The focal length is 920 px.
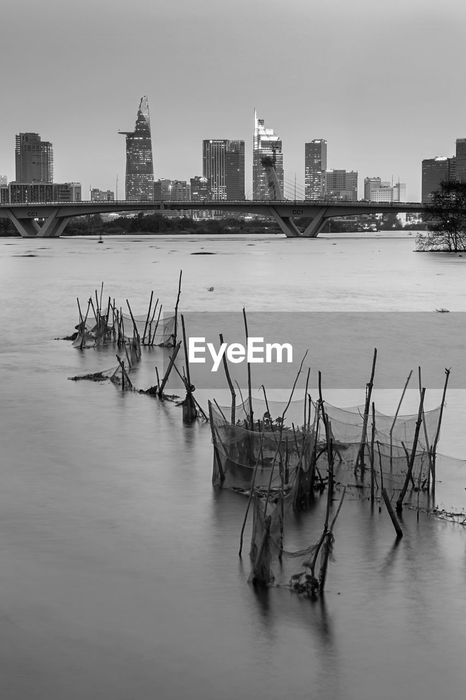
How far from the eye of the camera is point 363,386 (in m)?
13.5

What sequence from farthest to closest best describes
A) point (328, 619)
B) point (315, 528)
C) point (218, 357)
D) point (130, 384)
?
point (218, 357) > point (130, 384) > point (315, 528) > point (328, 619)

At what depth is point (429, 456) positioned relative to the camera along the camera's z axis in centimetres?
786

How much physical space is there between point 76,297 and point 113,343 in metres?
14.9

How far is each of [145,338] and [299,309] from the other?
37.3 feet

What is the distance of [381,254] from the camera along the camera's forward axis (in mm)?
72500

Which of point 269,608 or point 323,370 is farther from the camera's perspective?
point 323,370

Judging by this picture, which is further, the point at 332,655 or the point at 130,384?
the point at 130,384

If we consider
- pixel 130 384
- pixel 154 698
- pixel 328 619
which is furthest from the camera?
pixel 130 384

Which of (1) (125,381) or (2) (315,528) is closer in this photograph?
(2) (315,528)

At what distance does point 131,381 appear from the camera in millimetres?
13758

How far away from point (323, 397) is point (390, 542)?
18.3 ft

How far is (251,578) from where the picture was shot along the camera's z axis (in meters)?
6.18

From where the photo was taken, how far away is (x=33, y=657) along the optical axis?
5.16m

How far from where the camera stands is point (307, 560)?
20.2 feet

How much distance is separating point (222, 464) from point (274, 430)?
27.7 inches

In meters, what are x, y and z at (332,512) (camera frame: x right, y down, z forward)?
(0.82, 1.34, 7.56)

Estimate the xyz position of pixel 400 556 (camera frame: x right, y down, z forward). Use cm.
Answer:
(122, 150, 666)

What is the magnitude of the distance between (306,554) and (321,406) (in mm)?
2364

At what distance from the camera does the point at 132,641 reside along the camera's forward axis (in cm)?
535

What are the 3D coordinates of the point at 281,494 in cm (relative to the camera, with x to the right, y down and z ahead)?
(35, 103, 656)

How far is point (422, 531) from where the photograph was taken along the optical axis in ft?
23.3

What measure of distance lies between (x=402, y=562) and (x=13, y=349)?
1317 cm
